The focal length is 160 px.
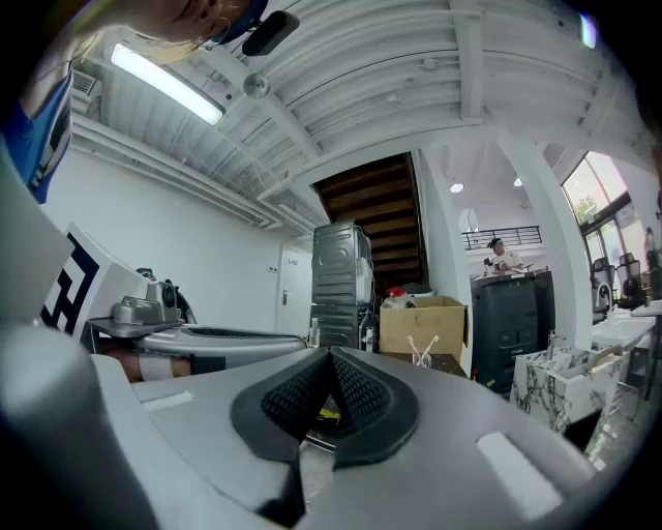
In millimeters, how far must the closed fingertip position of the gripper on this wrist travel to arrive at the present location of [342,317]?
1329

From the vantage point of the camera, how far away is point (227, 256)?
2204mm

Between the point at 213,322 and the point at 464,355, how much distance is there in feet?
9.354

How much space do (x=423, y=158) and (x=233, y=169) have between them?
2.397 meters

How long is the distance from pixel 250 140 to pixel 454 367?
258.0 centimetres

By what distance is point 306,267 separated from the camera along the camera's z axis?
12.377 feet

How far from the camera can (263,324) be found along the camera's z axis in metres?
2.594

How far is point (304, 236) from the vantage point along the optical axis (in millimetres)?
3421

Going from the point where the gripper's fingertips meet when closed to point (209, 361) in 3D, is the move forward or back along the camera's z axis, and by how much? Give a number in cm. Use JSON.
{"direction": "back", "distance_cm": 4.5}

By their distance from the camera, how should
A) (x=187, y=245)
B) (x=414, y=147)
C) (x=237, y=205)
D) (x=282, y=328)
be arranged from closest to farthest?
(x=414, y=147) < (x=187, y=245) < (x=237, y=205) < (x=282, y=328)

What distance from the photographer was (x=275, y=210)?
2.309 m

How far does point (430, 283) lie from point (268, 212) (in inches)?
117.80

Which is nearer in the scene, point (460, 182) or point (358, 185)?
point (358, 185)

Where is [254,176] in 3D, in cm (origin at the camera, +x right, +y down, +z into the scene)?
(-111.1, -132.7, 196.7)

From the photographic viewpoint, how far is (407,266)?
8.487 feet

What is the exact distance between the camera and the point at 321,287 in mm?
1534

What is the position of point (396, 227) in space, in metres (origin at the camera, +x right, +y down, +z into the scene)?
(0.959, -0.585, 2.148)

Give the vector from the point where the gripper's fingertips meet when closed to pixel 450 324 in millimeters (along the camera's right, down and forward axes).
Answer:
(699, 279, 641)

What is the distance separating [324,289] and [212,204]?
223.7cm

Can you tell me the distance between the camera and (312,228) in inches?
115.11

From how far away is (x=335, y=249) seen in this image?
1542 millimetres

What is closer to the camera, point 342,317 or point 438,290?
point 342,317

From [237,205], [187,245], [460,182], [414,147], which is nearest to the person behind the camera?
[414,147]

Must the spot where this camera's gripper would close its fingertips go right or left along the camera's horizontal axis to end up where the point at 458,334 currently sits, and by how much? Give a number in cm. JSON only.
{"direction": "right", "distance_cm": 75.2}

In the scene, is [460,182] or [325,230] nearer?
[325,230]

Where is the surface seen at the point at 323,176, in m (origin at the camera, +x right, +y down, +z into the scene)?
(-0.096, -1.111, 1.755)

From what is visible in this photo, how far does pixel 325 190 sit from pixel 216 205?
175.2cm
